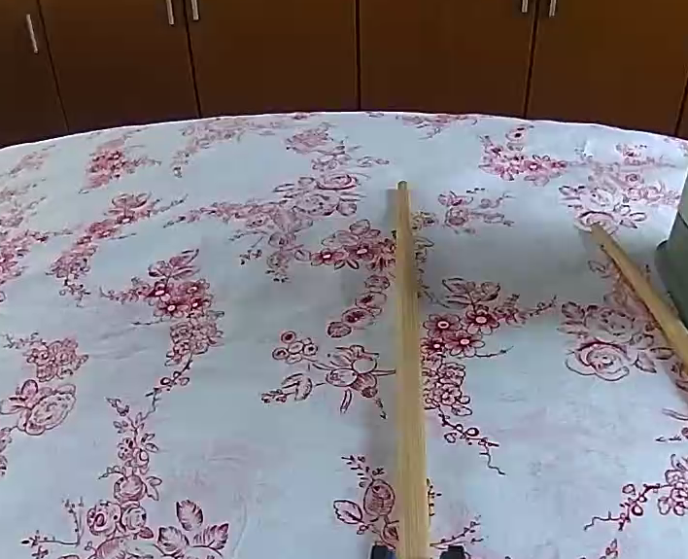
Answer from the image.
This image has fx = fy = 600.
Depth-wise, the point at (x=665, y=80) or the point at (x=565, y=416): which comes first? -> The point at (x=565, y=416)
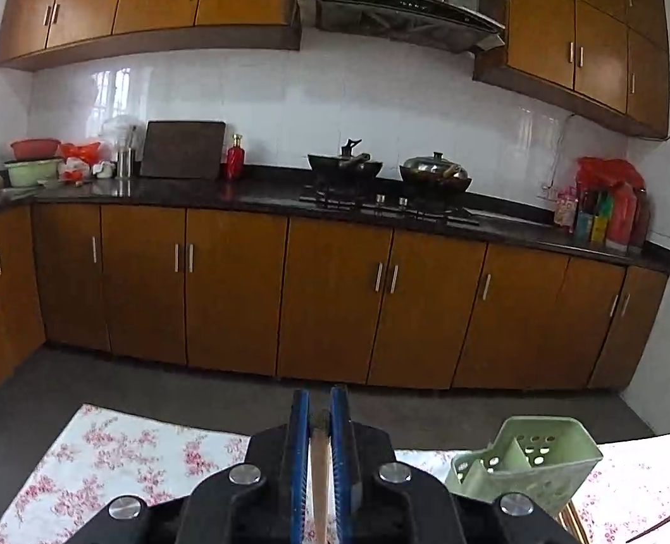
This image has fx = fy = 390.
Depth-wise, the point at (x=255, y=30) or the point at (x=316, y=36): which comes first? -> The point at (x=255, y=30)
